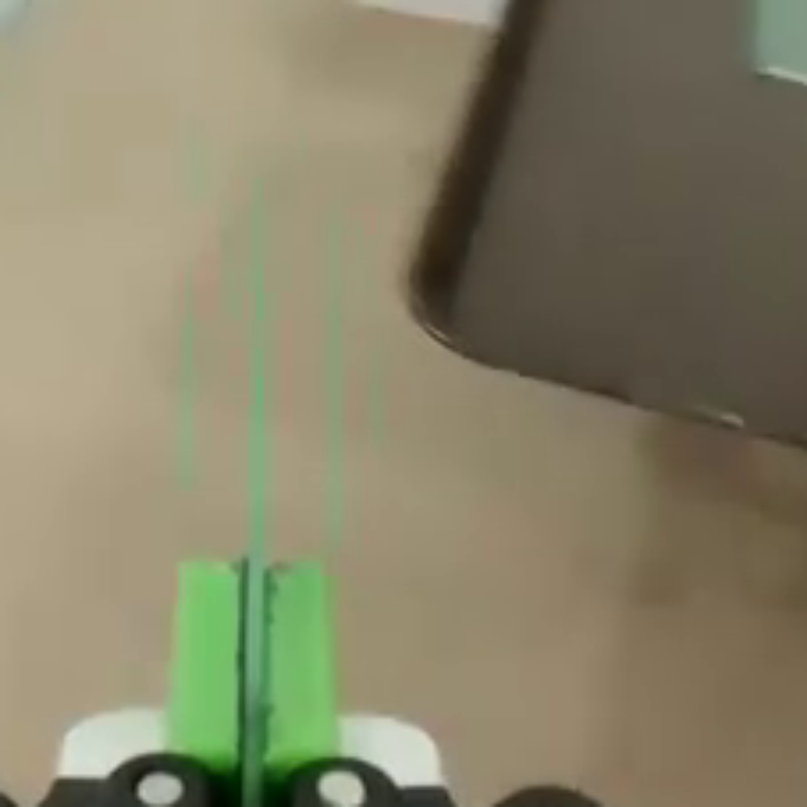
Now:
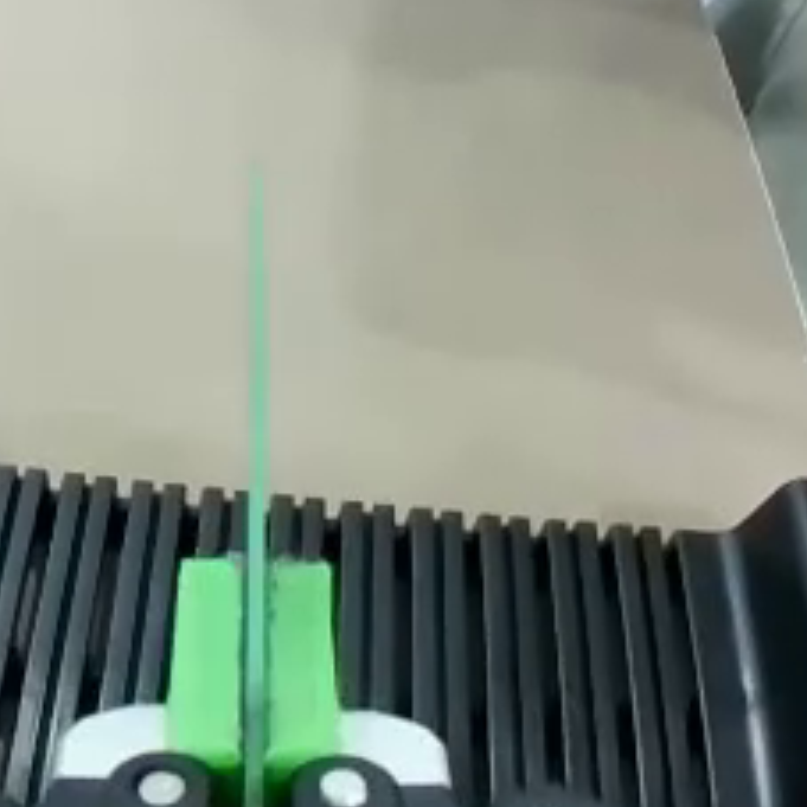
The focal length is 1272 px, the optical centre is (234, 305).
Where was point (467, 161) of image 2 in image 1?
[675, 708]
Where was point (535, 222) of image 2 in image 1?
[715, 766]
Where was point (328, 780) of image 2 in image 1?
on the gripper
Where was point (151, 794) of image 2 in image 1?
on the gripper
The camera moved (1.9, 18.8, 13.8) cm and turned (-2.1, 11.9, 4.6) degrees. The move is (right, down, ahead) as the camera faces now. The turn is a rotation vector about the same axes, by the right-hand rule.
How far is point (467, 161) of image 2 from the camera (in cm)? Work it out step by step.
Same point in image 1: (675, 708)
Lens distortion: too large to triangulate
Depth ≈ 40.1 cm
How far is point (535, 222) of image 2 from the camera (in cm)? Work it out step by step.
Same point in image 1: (715, 766)
Lens distortion: too large to triangulate
Depth ≈ 38.4 cm
